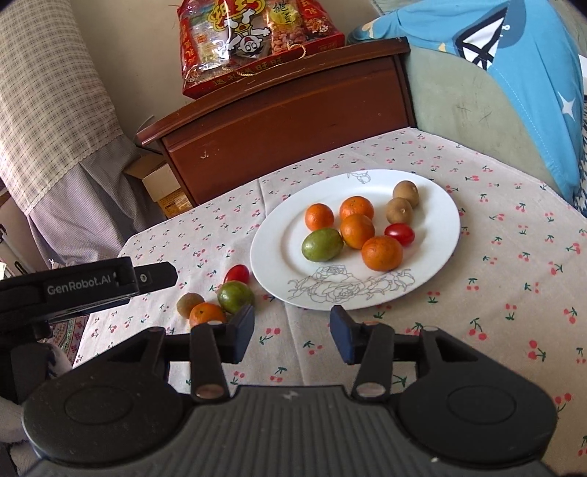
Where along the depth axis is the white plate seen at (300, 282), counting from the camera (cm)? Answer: 22.2 cm
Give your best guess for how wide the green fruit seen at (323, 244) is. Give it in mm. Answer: 37 mm
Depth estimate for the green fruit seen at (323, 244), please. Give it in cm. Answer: 23.0 cm
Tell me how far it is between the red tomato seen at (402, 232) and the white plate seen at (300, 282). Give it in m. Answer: 0.092 m
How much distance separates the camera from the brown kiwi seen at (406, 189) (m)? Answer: 0.239 m
